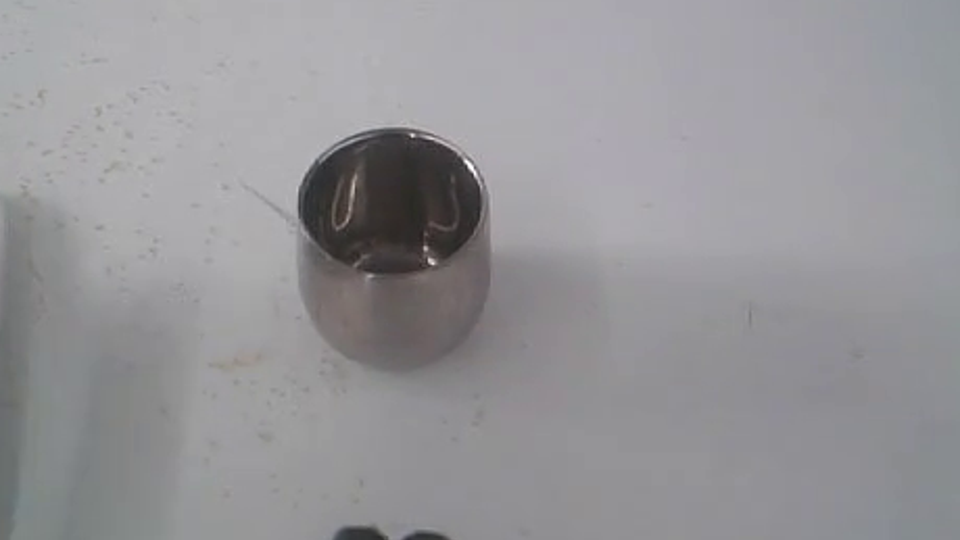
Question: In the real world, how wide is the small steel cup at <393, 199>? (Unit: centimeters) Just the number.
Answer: 6.7

